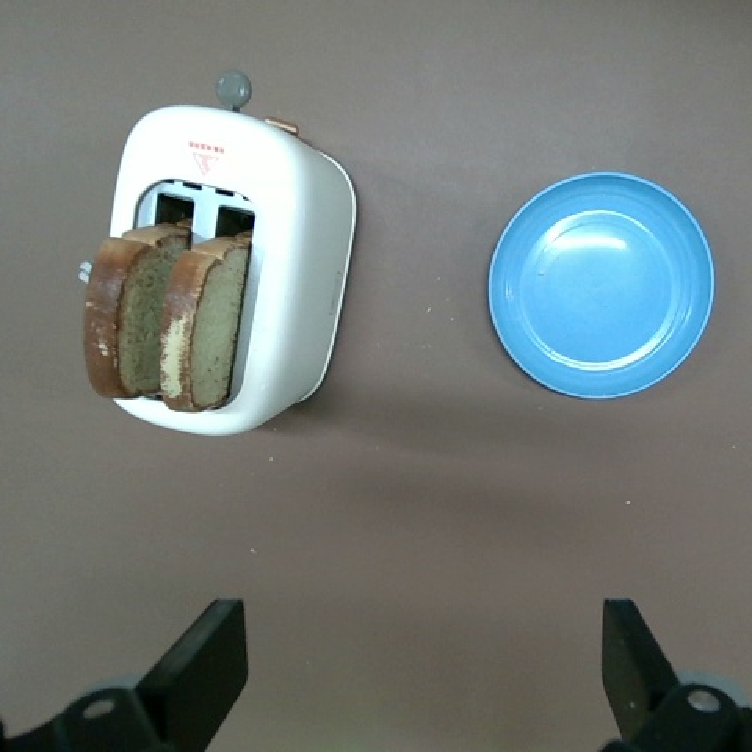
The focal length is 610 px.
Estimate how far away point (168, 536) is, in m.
0.617
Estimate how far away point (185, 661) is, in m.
0.119
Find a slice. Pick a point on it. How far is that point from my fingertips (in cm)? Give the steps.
Where the fingertips would meet: at (426, 612), depth ~ 16.4 cm
Slice: at (126, 289), depth ~ 34.0 cm
Ahead = object depth - fingertip depth = 34.0 - 16.4 = 17.6 cm
Right of the fingertips ~ -18.1 cm
Down from the fingertips ~ -11.5 cm
Total distance = sqrt(ahead**2 + right**2 + down**2) = sqrt(17.6**2 + (-18.1)**2 + (-11.5)**2) = 27.7 cm
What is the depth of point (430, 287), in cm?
56.4
